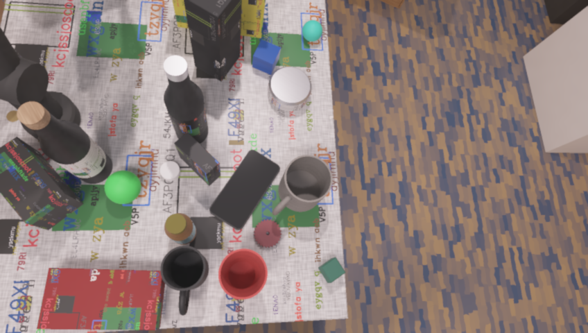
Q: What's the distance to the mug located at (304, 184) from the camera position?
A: 73.2 cm
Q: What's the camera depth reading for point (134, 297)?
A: 60.0 cm
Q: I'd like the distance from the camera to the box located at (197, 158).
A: 63.8 cm
